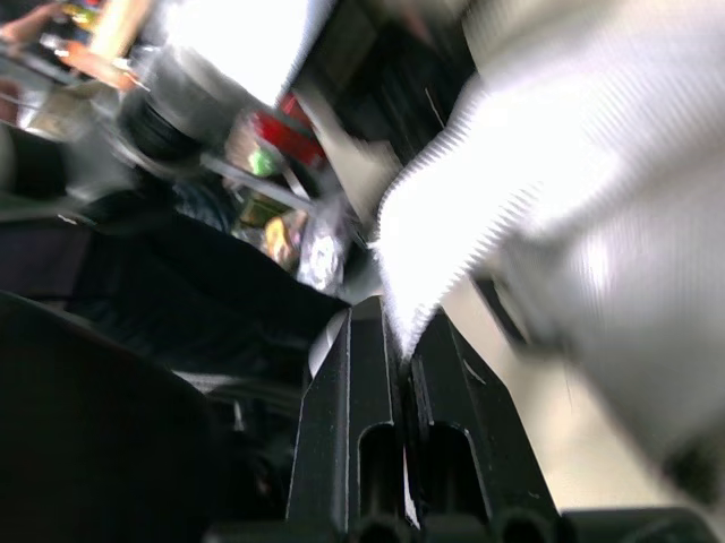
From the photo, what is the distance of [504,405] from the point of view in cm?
6.5

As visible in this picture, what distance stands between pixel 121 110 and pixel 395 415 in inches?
10.86

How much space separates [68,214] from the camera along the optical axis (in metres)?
0.28

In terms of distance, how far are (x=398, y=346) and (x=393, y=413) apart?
14 millimetres

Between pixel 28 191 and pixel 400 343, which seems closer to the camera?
pixel 400 343

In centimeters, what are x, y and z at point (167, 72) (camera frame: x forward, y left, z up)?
(23.0, 10.5, 10.7)

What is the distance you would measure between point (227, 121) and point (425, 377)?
232 mm

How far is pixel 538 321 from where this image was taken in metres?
0.16

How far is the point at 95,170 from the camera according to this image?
0.27 m

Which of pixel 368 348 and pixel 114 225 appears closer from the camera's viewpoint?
pixel 368 348

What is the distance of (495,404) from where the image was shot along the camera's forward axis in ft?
0.21

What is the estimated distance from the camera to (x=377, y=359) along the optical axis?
7.1cm

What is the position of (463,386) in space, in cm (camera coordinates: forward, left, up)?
(6.7, -1.5, -1.7)

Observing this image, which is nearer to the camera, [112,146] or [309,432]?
[309,432]

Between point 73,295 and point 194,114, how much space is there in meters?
0.54

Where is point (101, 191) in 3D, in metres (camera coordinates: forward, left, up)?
(0.274, 0.165, 0.052)

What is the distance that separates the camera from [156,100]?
0.24m

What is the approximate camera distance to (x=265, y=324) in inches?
35.00

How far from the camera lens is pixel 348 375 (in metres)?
0.07

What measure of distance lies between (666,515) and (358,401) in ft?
0.13

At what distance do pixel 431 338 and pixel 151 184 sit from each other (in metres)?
0.27
